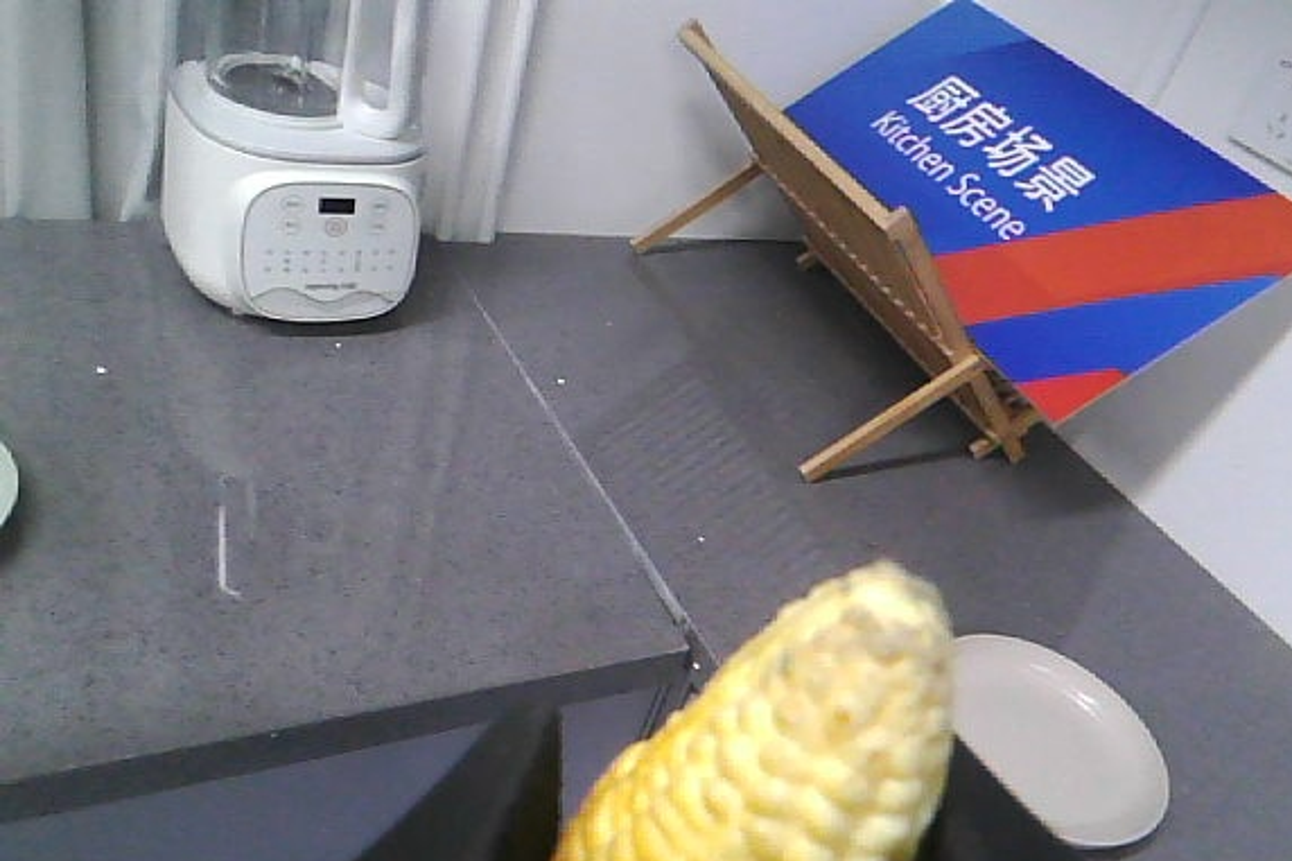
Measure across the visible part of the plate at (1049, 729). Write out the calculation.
Actual size: about 19.9 cm
Edges: (957, 637), (1154, 833)
Size in the image = sqrt((1154 - 957)^2 + (833 - 637)^2) = 278 px
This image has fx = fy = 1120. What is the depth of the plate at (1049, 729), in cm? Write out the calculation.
Distance = focal length * actual size / size in the image = 1120 * 19.9 / 278 = 80.2 cm
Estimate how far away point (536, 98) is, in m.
1.185
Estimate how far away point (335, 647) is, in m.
0.741
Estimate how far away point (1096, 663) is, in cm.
98.0
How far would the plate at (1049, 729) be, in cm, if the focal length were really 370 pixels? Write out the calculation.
Distance = focal length * actual size / size in the image = 370 * 19.9 / 278 = 26.5 cm
